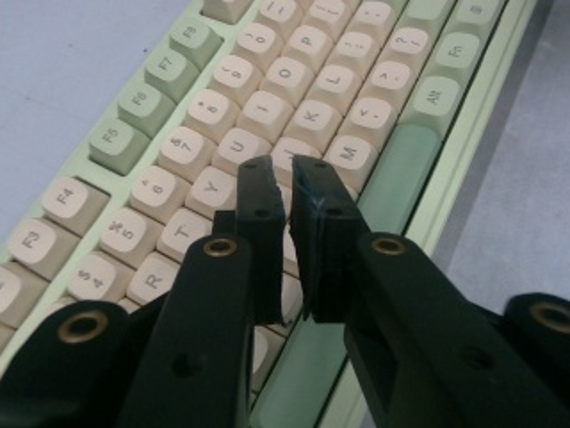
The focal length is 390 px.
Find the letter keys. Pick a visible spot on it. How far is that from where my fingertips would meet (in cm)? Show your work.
Where the fingertips would meet: pixel (279, 197), depth ≈ 10.8 cm
Letter keys: pixel (241, 116), depth ≈ 14.9 cm
Ahead = object depth − fingertip depth = 14.9 − 10.8 = 4.1 cm
Right of the fingertips ≈ -1.3 cm
Down from the fingertips ≈ -3.3 cm
Distance = √(ahead² + right² + down²) = √(4.1² + (-1.3)² + (-3.3)²) = 5.4 cm
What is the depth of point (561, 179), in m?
0.15
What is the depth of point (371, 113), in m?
0.14
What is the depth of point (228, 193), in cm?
13.8
